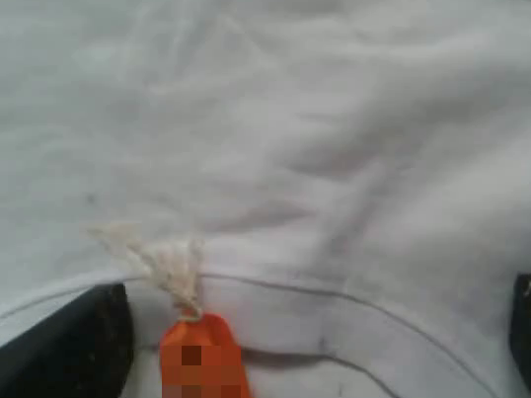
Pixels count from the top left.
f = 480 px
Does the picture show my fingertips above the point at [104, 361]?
Yes.

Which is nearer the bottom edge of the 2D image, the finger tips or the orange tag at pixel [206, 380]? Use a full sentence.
The orange tag at pixel [206, 380] is nearer the bottom of the 2D image than the finger tips.

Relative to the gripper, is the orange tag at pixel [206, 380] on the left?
Yes.

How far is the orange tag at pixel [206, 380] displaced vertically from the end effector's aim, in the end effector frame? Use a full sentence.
In end-effector coordinates, the vertical delta from the gripper's pointing axis to the orange tag at pixel [206, 380] is 14 mm down.

